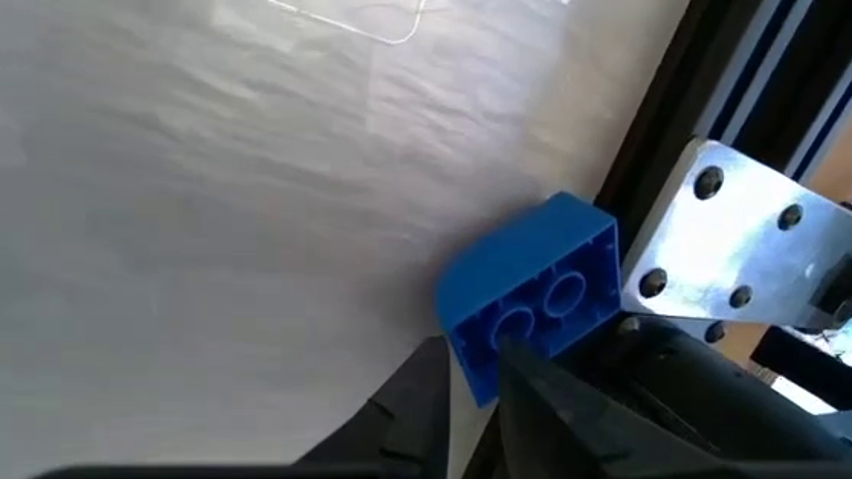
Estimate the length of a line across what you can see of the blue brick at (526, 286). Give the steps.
Actual size ≈ 3.8 cm
Edges: (489, 233), (568, 345)
Size in pixels = √((568 - 489)² + (345 - 233)²) = 137 px
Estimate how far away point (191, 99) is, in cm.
8.6
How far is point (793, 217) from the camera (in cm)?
16.4
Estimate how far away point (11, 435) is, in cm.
10.0
